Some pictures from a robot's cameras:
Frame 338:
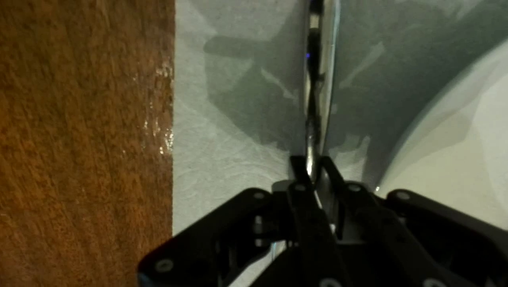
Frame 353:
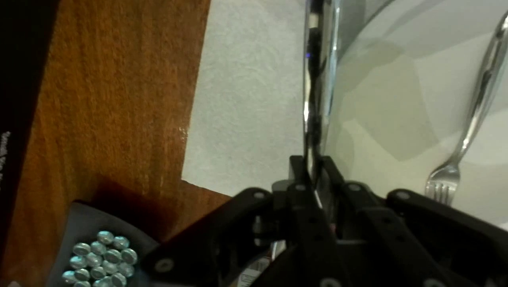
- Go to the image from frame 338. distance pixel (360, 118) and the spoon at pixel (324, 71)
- Estimated: 38 mm.
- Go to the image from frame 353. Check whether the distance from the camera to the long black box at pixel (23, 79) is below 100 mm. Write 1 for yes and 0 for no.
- 0
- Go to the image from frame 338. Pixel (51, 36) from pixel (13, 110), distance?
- Estimated: 46 mm.
